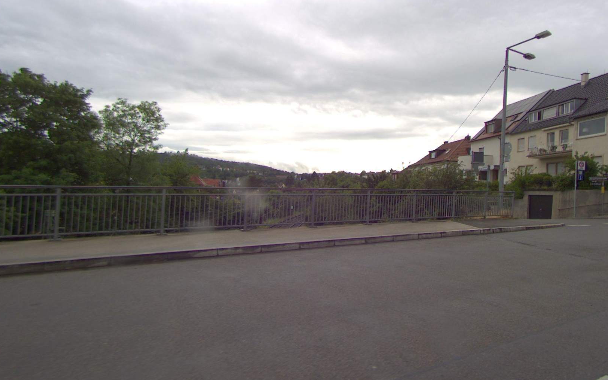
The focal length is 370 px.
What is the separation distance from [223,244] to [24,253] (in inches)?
145

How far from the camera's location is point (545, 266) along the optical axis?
7.01 metres

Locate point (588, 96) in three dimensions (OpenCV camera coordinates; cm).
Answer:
(2660, -842, 3383)

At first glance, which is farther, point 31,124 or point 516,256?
point 31,124

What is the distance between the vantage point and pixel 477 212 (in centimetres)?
1844

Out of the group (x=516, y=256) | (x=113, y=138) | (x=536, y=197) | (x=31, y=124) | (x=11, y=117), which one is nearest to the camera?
(x=516, y=256)

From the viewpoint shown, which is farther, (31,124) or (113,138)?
(113,138)

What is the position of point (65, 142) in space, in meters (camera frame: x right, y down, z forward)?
(-13.86, -2.64, 21.50)

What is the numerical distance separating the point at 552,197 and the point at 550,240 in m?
21.4

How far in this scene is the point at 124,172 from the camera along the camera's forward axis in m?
36.1

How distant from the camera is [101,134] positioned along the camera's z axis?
1163 inches

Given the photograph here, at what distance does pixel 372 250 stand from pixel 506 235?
562 centimetres

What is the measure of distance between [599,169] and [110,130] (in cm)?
3703

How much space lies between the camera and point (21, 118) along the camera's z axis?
69.2ft

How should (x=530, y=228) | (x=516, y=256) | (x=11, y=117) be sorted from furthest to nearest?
(x=11, y=117) > (x=530, y=228) > (x=516, y=256)

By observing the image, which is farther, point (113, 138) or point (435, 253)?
point (113, 138)

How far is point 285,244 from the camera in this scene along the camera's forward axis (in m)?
8.76

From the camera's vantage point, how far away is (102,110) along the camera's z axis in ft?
96.9

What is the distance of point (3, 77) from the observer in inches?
859

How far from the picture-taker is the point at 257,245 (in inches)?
331

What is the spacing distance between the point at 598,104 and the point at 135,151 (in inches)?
1548

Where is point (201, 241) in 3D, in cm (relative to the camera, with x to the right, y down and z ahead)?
(-238, 114, 859)

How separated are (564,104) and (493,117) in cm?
994
